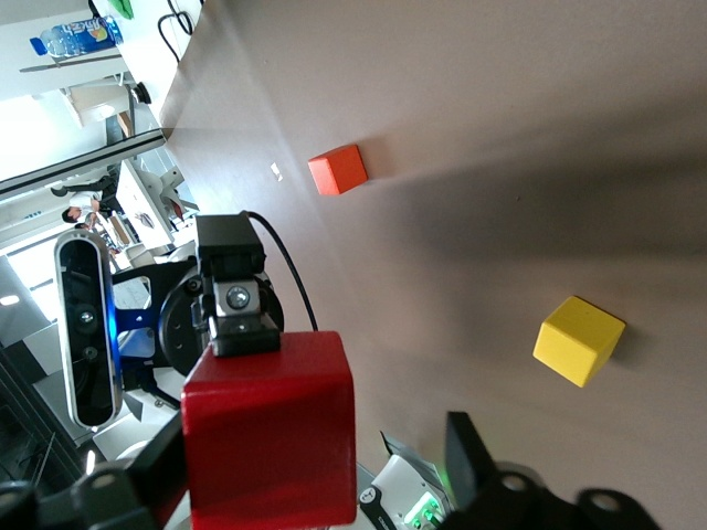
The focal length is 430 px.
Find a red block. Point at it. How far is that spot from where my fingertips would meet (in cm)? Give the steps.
Where the fingertips would meet: pixel (328, 422), depth ≈ 16.4 cm
Red block: pixel (268, 416), depth ≈ 13.5 cm
Ahead = object depth - fingertip depth = 13.5 - 16.4 = -2.9 cm
Right of the fingertips ≈ -1.7 cm
Down from the fingertips ≈ -1.2 cm
Total distance = √(ahead² + right² + down²) = √((-2.9)² + (-1.7)² + (-1.2)²) = 3.6 cm
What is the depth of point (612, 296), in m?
0.352
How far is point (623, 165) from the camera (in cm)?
29.5
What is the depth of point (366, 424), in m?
1.069
